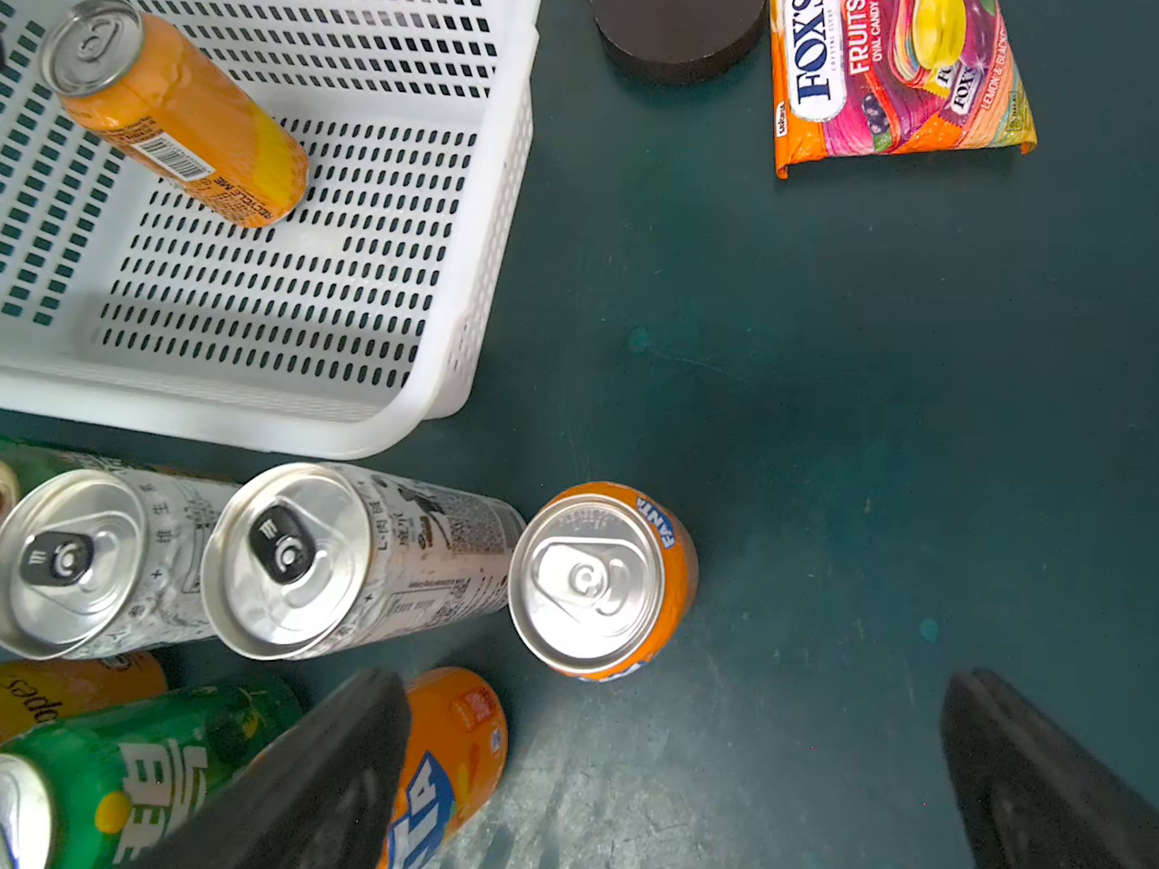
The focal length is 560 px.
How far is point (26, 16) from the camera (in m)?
0.331
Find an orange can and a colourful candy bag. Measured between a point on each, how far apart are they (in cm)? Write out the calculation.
Orange can: pixel (137, 85), depth ≈ 27.6 cm
Colourful candy bag: pixel (894, 60), depth ≈ 34.4 cm
Gap in the image plane ≈ 40.3 cm
Depth gap = 34.4 - 27.6 = 6.8 cm
Distance = sqrt(gap in the image plane^2 + depth gap^2) = sqrt(40.3^2 + 6.8^2) = 40.9 cm
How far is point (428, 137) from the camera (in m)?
0.394
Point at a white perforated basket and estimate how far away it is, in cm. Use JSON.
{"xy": [48, 287], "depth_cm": 35.3}
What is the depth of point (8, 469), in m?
0.228
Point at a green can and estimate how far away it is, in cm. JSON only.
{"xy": [31, 823], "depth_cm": 18.8}
